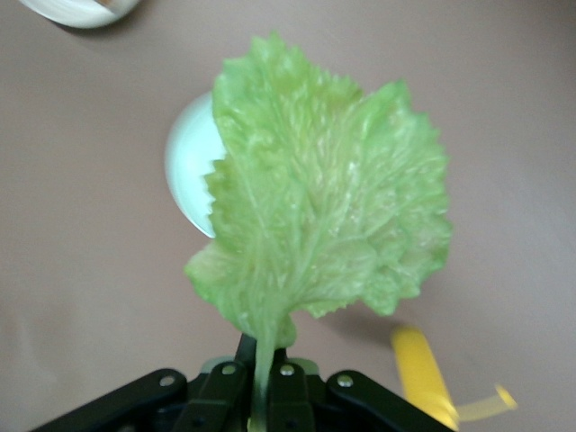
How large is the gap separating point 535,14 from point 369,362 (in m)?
0.482

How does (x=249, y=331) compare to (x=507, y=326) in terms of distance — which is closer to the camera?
(x=249, y=331)

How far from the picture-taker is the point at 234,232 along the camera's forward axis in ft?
0.435

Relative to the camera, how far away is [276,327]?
13.1 cm

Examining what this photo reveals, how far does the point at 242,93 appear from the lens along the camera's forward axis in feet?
0.416

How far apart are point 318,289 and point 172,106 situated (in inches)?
15.41

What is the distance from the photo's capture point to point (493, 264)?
17.96 inches

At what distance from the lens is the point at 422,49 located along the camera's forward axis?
1.305 ft

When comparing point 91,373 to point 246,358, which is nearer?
point 246,358

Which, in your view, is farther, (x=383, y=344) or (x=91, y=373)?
(x=91, y=373)

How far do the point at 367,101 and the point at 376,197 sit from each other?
0.118 ft

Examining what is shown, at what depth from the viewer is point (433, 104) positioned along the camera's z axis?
41.2 centimetres

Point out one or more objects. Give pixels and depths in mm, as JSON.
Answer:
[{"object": "yellow squeeze bottle", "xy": [422, 373], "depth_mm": 408}, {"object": "leaf", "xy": [324, 207], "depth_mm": 128}]

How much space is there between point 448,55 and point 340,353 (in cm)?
42.2

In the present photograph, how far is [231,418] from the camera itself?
97mm

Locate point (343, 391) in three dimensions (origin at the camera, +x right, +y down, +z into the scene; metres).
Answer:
(0.016, 0.052, 0.104)

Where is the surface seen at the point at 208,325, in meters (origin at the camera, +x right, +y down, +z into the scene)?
(-0.125, 0.165, 0.532)

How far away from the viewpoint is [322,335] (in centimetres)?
51.4
